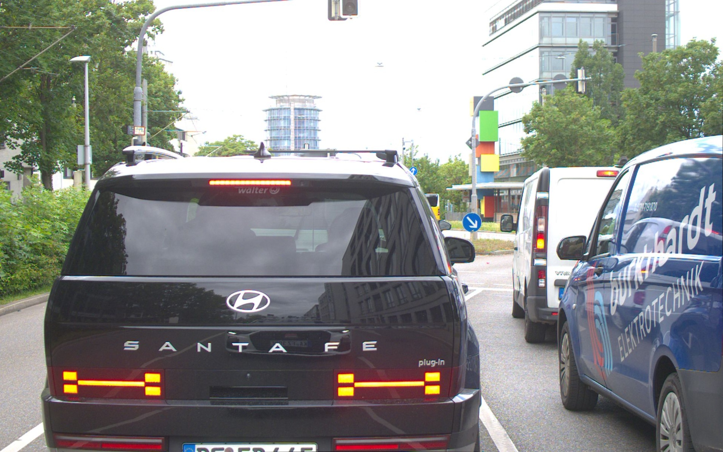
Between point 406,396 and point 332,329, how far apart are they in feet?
1.36

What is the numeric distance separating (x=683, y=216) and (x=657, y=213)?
0.54 meters

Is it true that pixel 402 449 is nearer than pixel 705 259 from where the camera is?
Yes

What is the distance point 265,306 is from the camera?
4.85 meters

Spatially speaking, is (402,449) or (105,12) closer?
(402,449)

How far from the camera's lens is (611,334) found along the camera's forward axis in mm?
8080

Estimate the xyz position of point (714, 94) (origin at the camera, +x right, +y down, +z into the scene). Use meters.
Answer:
(17.62, -6.25, 64.04)

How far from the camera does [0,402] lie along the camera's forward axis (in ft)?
33.3

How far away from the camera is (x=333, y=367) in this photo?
15.9 ft

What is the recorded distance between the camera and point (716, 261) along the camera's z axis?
19.6 feet

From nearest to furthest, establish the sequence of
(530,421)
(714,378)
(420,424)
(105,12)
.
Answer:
(420,424) → (714,378) → (530,421) → (105,12)

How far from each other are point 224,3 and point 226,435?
24.5m

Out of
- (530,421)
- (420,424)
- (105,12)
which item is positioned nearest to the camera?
(420,424)

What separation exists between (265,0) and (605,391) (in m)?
21.1

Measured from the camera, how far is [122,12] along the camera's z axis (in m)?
48.6

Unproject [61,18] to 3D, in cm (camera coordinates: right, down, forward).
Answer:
(-1035, -701, 4491)

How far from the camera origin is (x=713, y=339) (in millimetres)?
5797

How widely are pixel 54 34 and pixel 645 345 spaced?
37745 mm

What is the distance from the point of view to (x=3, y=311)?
18.1 m

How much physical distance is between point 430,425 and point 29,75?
40548 mm

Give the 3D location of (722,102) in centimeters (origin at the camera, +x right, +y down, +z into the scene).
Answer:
(1699, -552, 6033)

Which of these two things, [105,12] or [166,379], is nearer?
[166,379]

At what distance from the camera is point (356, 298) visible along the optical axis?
498 centimetres
